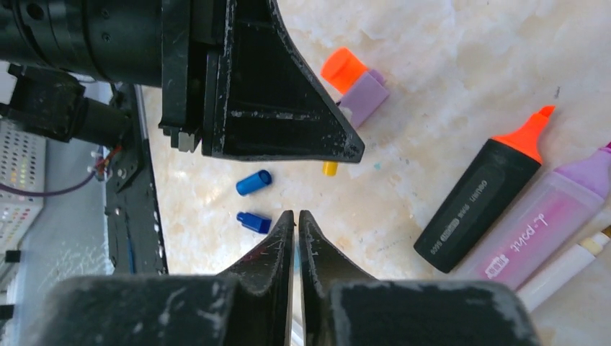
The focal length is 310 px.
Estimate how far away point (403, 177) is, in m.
0.20
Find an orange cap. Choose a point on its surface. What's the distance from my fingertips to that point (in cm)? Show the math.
Where the fingertips would meet: at (297, 218), depth: about 14.9 cm
Orange cap: at (342, 71), depth: about 22.0 cm
Ahead = object depth - fingertip depth = 22.0 - 14.9 = 7.1 cm
Right of the fingertips: about 3.0 cm
Down from the fingertips: about -9.3 cm
Distance = sqrt(ahead^2 + right^2 + down^2) = sqrt(7.1^2 + 3.0^2 + (-9.3)^2) = 12.1 cm
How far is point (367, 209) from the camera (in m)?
0.21
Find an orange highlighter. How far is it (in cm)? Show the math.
Location: (506, 163)
Opposite edges: (428, 261), (552, 105)
Span in the image = sqrt((552 - 428)^2 + (261 - 105)^2) = 199 px
Physical span: about 10.0 cm
Depth = focal length * physical span / span in the image = 310 * 10.0 / 199 = 15.6 cm
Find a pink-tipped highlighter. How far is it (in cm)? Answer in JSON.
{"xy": [563, 201], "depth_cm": 14.0}
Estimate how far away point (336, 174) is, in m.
0.23
